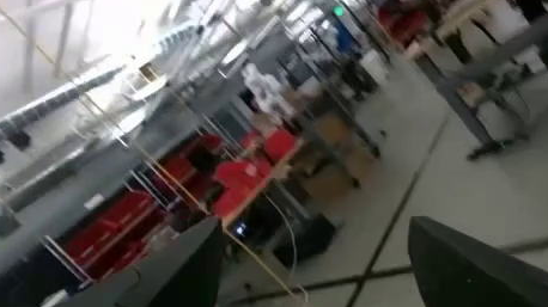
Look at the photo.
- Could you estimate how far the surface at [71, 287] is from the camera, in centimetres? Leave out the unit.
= 341.0
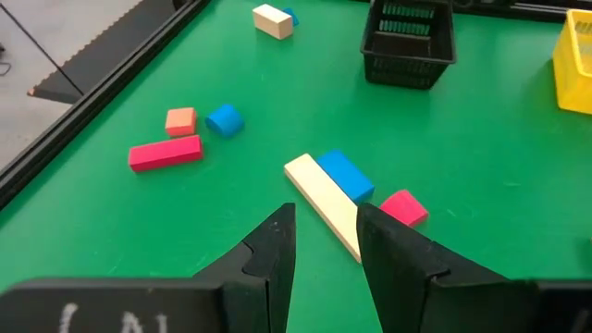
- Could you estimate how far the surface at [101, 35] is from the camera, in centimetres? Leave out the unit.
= 223.2
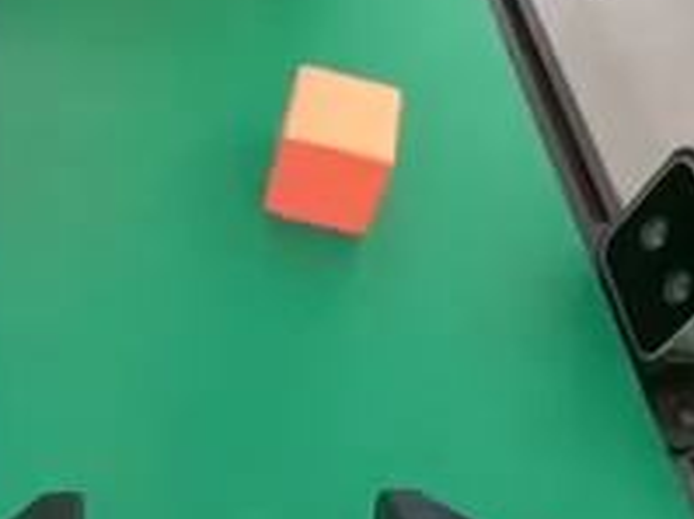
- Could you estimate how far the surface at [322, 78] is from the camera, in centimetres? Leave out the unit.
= 31.9
